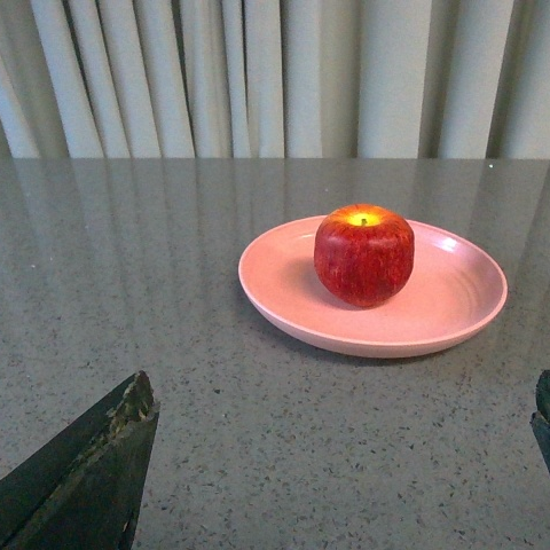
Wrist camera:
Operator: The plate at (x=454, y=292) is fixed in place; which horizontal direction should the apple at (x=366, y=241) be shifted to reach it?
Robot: right
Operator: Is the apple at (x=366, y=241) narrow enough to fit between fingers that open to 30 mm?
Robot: no
